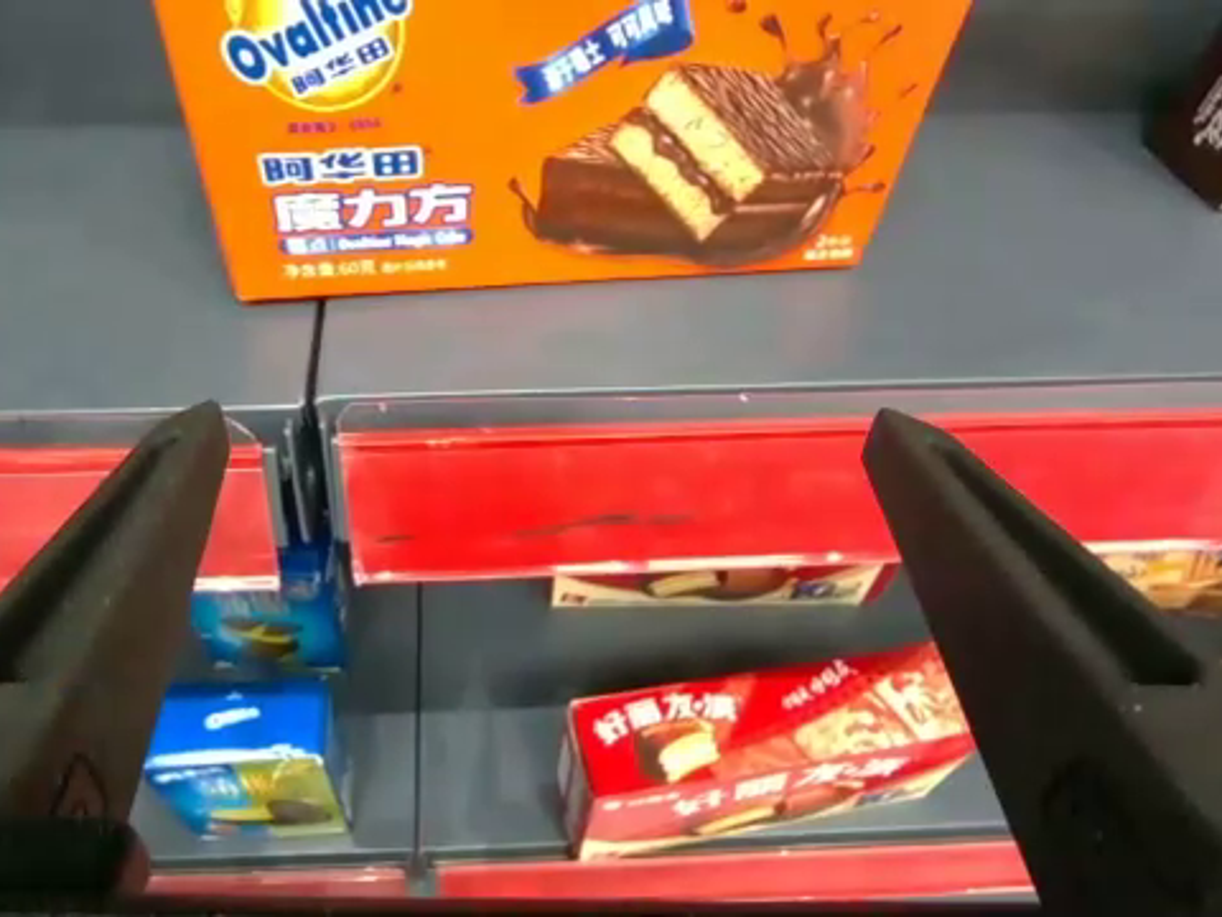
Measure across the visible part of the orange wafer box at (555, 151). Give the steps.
Physical size ~ 17.9 cm
Edge pixels: (197, 151), (907, 151)
Size in the image = 907 - 197 = 710 px
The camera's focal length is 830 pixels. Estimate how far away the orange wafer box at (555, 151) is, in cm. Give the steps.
Distance = focal length * physical size / size in the image = 830 * 17.9 / 710 = 20.9 cm
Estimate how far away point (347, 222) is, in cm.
21.6
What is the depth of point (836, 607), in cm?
61.8
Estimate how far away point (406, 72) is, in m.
0.189
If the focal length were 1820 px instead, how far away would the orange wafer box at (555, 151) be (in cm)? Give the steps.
Distance = focal length * physical size / size in the image = 1820 * 17.9 / 710 = 45.9 cm
